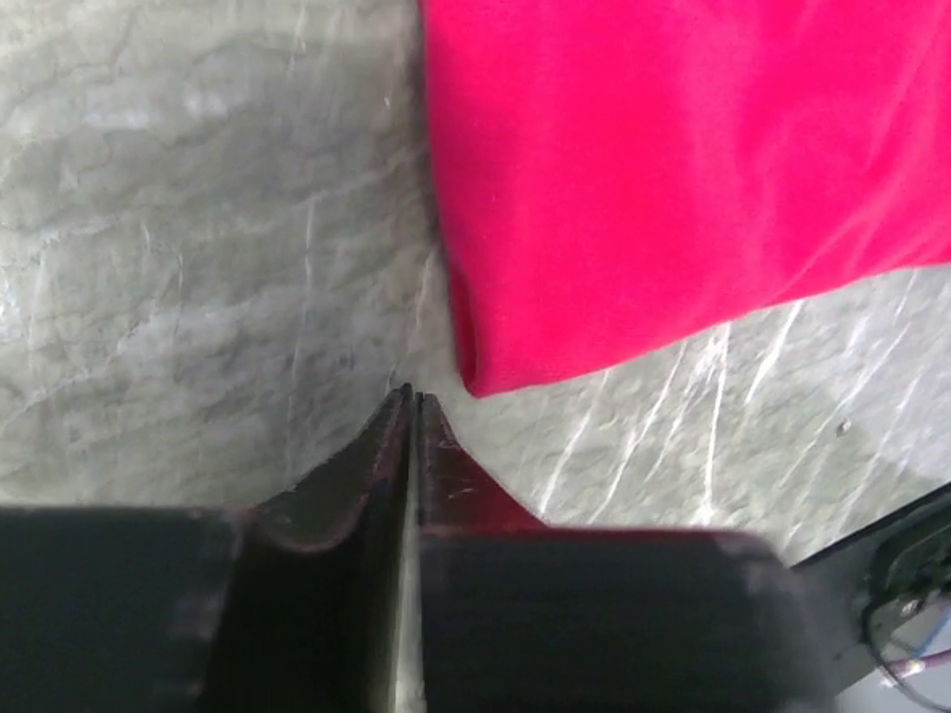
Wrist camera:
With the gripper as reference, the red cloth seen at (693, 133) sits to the right.
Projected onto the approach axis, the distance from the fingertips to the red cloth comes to 59 mm.
